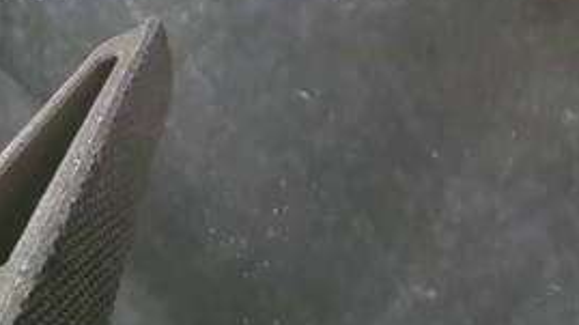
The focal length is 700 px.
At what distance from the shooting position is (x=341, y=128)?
0.290m

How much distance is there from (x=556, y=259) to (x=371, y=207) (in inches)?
2.96

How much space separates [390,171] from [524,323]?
0.256 ft

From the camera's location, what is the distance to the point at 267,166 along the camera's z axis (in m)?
0.304

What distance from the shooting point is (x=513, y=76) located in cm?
26.2

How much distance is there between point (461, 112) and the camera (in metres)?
0.271

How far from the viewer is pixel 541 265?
0.264m

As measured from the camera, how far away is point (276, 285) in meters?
0.306

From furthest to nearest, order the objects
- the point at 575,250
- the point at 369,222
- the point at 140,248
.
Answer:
the point at 140,248 → the point at 369,222 → the point at 575,250

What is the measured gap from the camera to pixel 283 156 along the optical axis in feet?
0.987

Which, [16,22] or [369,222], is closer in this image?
[369,222]

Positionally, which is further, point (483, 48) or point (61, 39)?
point (61, 39)

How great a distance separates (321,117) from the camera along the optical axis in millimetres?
293

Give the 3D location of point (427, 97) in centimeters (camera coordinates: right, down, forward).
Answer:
(5.6, -2.6, 27.5)

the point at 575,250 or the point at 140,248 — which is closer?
the point at 575,250

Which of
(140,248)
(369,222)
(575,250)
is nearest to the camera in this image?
(575,250)

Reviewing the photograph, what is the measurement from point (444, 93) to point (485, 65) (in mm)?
20

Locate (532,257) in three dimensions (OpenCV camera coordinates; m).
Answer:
(0.094, 0.036, 0.264)

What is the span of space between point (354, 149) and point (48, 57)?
0.511 ft

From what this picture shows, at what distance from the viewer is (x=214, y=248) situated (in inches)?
12.44

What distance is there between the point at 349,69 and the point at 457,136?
5.2cm

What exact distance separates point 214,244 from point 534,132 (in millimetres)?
145

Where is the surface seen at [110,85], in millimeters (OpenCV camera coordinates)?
(-29, -13, 117)
